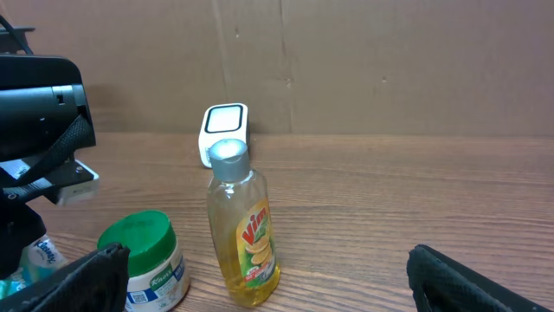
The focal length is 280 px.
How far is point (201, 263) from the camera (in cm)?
33.0
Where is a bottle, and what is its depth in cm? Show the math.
Pixel: (239, 216)
Edges: (211, 227), (270, 217)
Size in the image = √((270 - 211)² + (227 - 217)²) = 60 px
Real size ≈ 5.1 cm
Depth = focal length × real size / size in the image = 280 × 5.1 / 60 = 23.8 cm
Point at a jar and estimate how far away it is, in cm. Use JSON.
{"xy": [143, 232], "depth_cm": 25.4}
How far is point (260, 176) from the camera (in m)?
0.24
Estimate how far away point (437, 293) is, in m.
0.08
